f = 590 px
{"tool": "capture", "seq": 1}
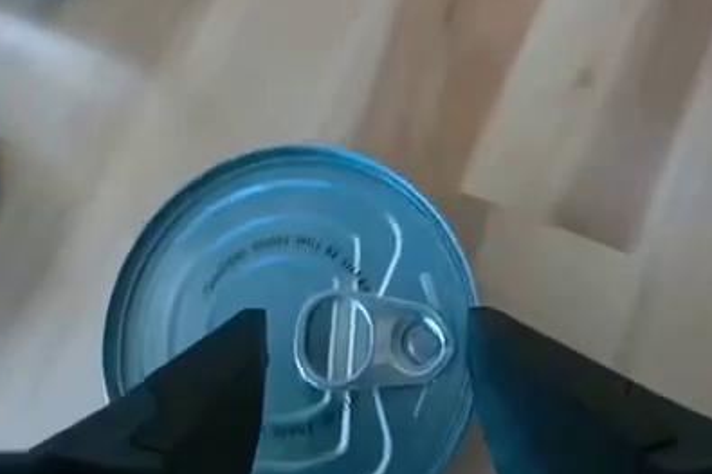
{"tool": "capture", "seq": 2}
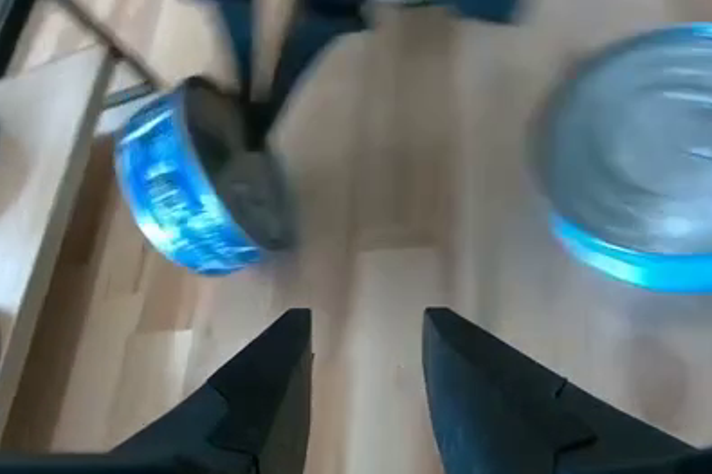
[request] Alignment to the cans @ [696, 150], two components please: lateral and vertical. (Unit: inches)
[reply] right 4.1in / up 0.8in
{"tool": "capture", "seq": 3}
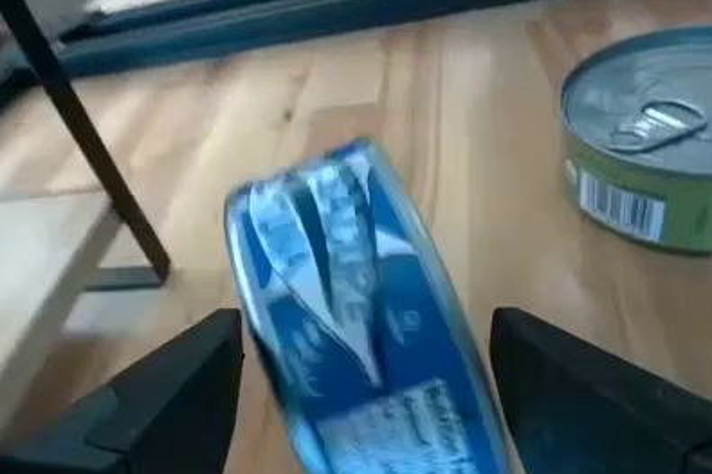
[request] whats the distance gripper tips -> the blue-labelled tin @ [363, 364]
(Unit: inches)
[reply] 0.6in
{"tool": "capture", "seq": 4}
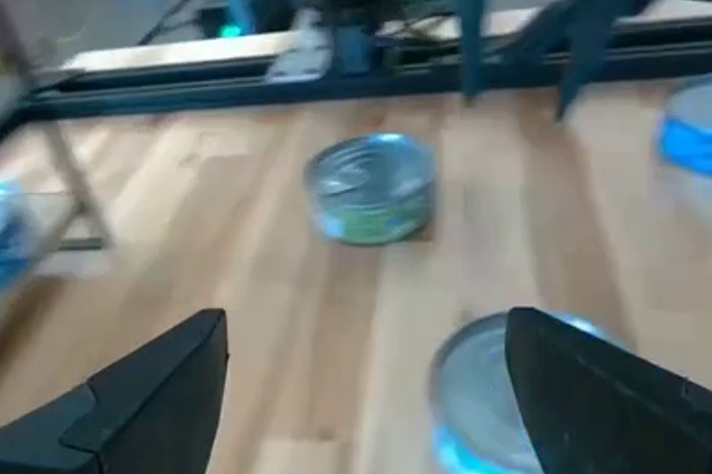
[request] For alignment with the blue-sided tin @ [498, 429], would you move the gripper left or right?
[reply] right
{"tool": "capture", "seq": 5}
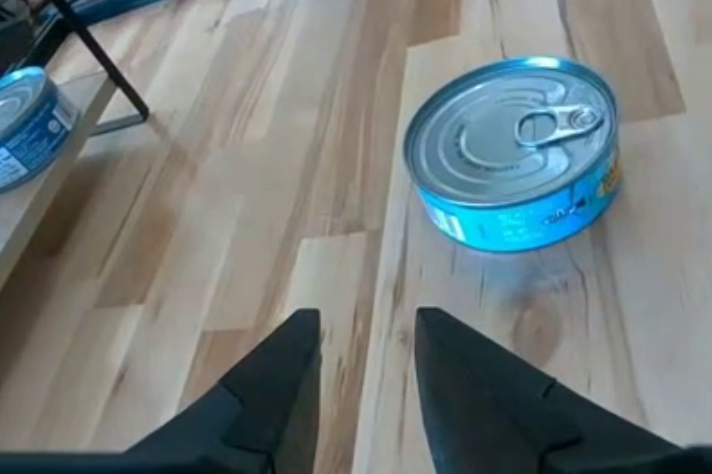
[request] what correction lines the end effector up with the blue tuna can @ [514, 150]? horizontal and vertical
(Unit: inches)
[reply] right 2.6in / up 0.3in
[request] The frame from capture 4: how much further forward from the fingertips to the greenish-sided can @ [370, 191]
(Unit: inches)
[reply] 10.3in
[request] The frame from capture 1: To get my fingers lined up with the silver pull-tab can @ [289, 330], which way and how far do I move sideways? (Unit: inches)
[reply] left 0.7in
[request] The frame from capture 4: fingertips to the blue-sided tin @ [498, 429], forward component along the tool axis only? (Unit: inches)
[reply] 3.7in
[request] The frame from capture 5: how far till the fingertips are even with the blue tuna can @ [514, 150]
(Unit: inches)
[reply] 5.1in
